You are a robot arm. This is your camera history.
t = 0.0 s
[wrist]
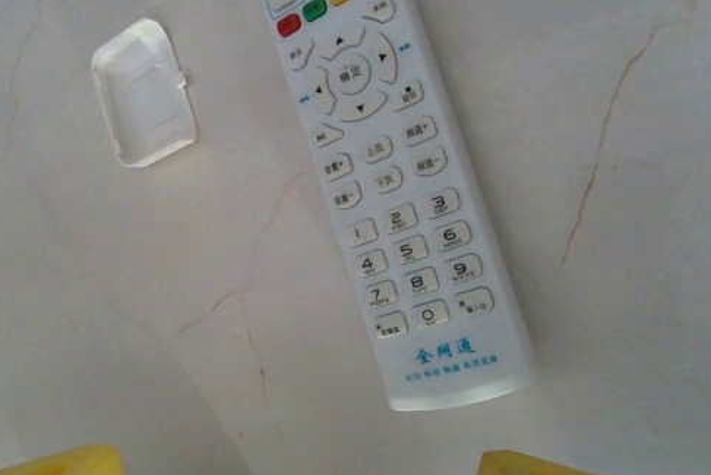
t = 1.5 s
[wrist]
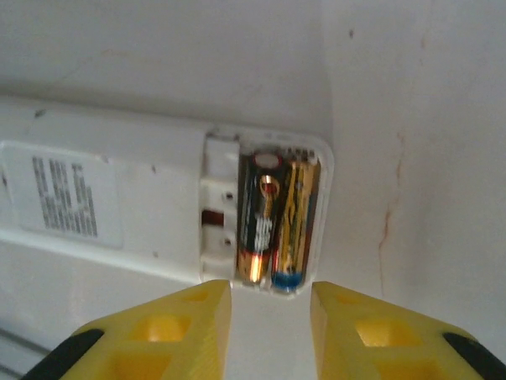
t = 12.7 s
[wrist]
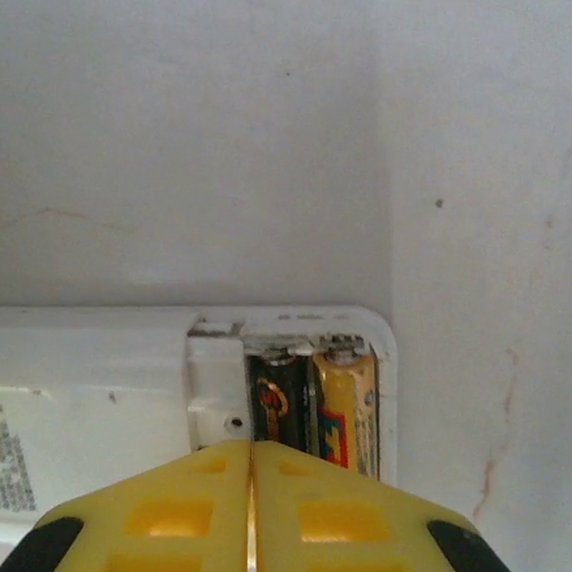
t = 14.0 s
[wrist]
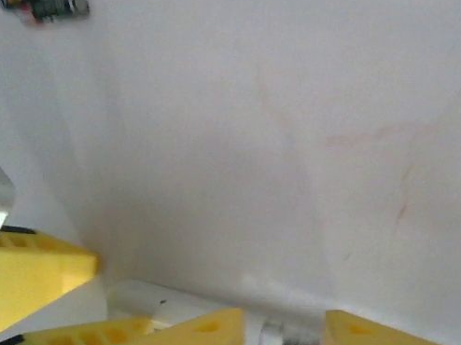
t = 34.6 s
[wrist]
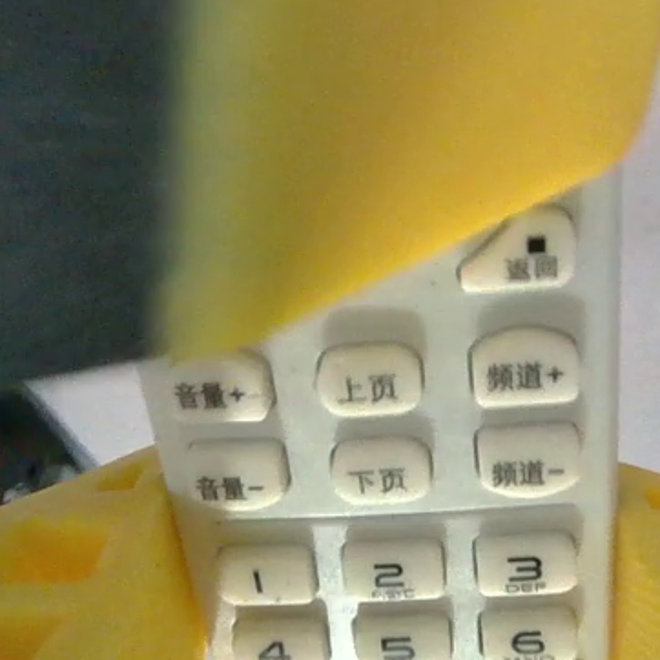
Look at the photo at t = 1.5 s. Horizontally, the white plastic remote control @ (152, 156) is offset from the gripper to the left.
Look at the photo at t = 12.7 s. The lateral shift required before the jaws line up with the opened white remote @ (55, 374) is 36 millimeters to the left.
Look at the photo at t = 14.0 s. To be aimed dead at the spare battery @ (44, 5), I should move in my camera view up.
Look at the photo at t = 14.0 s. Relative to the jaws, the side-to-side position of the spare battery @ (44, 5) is 130 millimeters to the left.
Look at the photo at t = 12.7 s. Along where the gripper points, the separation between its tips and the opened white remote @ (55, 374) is 7 millimeters.
